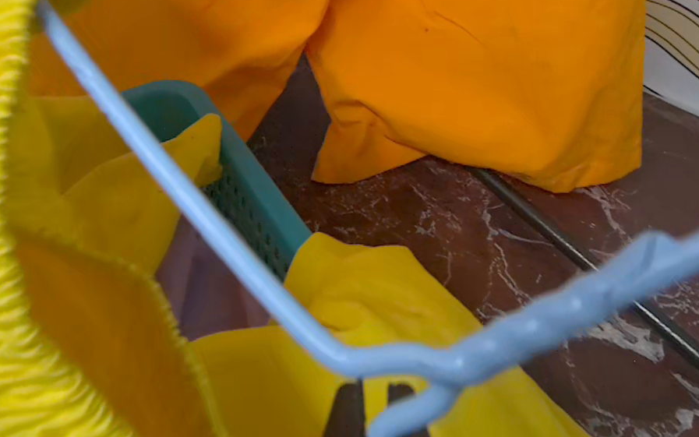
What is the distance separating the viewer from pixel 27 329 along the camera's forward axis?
0.11 m

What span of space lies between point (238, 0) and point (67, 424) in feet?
1.18

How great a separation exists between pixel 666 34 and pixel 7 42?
1.964 feet

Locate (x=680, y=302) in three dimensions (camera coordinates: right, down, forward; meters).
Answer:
(0.237, 0.053, 0.383)

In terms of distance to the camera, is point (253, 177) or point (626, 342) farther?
point (626, 342)

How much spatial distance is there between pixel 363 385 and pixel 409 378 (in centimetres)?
1.7

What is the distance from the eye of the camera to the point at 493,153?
403 mm

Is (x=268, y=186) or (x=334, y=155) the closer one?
(x=268, y=186)

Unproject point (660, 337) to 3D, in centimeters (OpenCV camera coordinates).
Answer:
(21.1, 7.2, 36.7)

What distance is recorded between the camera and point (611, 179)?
0.42m

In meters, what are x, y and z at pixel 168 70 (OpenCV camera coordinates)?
(-0.158, -0.123, 0.452)

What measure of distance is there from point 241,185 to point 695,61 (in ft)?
1.60

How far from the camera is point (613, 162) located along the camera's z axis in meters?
0.41

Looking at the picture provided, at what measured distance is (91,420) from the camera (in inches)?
4.44

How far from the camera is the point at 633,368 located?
35.6 cm

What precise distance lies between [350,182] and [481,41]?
15.5 centimetres

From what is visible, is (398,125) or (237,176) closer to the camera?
(237,176)

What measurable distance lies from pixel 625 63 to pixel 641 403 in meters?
0.21

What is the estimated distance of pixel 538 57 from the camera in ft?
1.18

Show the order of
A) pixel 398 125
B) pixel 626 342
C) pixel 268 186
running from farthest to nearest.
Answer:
pixel 398 125
pixel 626 342
pixel 268 186

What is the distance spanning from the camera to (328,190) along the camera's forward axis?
446mm

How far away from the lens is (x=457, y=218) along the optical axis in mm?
428

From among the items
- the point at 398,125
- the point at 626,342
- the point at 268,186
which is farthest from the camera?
the point at 398,125
